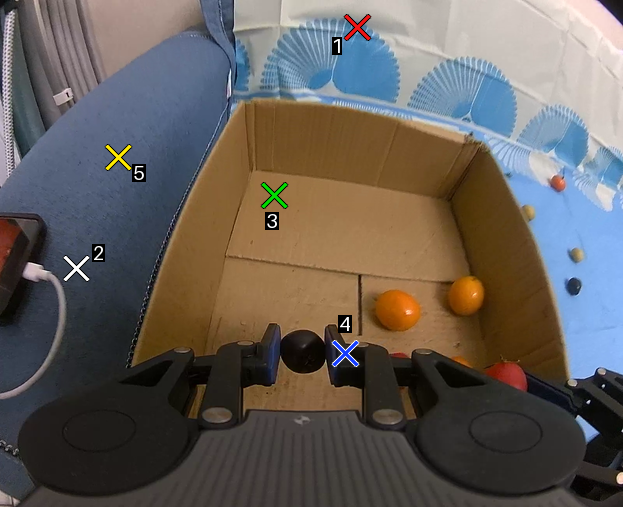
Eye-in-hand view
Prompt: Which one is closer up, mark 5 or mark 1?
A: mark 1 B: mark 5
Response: B: mark 5

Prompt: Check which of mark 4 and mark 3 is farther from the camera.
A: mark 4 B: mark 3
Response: B: mark 3

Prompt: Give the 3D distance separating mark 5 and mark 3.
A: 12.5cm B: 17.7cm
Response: B: 17.7cm

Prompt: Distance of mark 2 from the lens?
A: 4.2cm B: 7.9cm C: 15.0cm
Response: C: 15.0cm

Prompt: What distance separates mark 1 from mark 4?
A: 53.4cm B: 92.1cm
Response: A: 53.4cm

